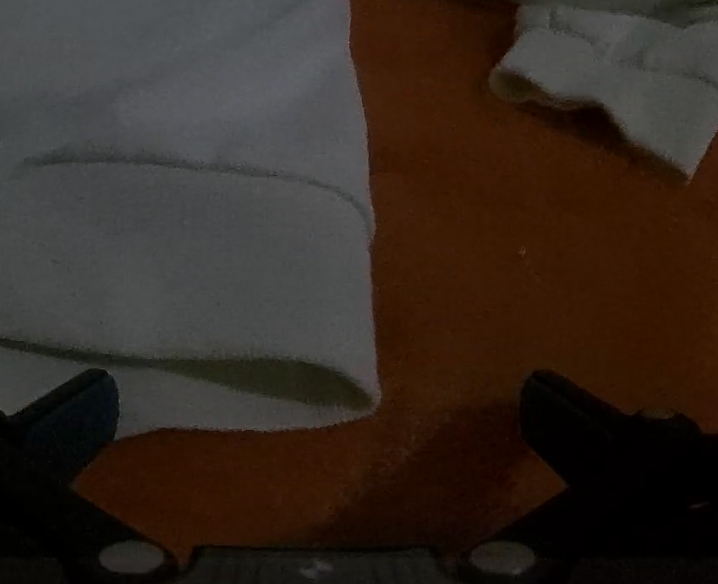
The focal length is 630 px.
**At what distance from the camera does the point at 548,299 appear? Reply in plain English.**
From the look of it, the point at 548,299 is 17.5 centimeters from the camera.

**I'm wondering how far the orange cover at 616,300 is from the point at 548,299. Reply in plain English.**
The real-world distance between the point at 548,299 and the orange cover at 616,300 is approximately 2.2 centimeters.

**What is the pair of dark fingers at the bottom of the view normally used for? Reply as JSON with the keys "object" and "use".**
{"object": "gripper fingers", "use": "grasping and holding things"}

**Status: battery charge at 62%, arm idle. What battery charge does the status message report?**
The battery charge is reported as 62%.

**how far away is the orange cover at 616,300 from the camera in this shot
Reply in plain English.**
Looking through the camera, the orange cover at 616,300 is about 17.5 centimeters away.

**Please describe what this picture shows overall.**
In dim light, pale cloth that looks like clothing lies on an orange-brown surface. A large piece fills the left side and a smaller part with an open end is at the top right. Two dark gripper fingers reach in from the bottom corners.

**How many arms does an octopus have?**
An octopus has eight arms.

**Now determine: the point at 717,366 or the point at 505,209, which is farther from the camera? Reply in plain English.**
Seen from the camera, of the point at 717,366 and the point at 505,209 the further one is the point at 505,209.

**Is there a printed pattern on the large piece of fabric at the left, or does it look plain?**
It looks plain, with only a seam or fold line running across it.

